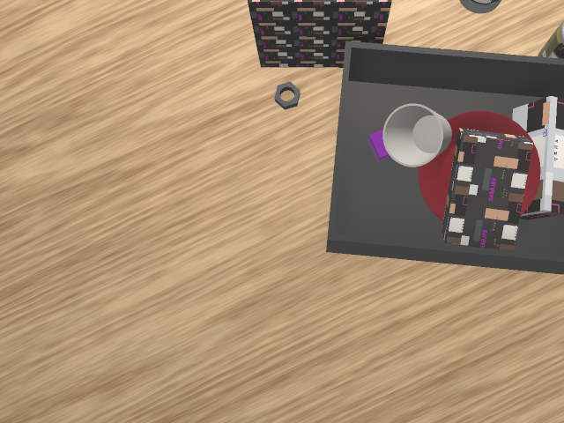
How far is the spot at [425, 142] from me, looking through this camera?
1.34 m
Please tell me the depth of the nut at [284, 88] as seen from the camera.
1.47 m
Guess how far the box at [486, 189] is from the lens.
1.28 m
